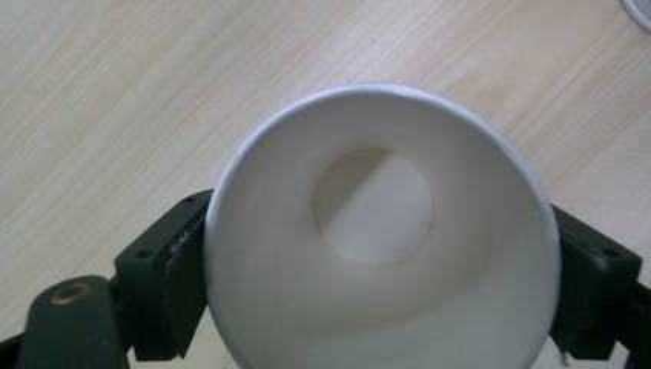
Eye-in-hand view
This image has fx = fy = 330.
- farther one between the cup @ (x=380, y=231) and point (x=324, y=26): point (x=324, y=26)
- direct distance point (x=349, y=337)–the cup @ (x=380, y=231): 47 millimetres
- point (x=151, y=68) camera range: 177 millimetres
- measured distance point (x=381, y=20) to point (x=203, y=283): 148 millimetres
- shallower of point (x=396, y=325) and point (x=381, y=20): point (x=396, y=325)
